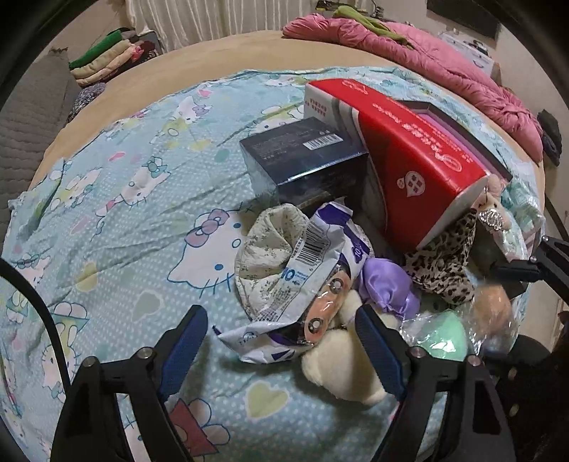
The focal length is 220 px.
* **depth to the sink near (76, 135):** Not in view
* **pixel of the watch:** Not in view
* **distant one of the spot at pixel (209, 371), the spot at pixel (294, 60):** The spot at pixel (294, 60)
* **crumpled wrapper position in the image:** (306, 265)
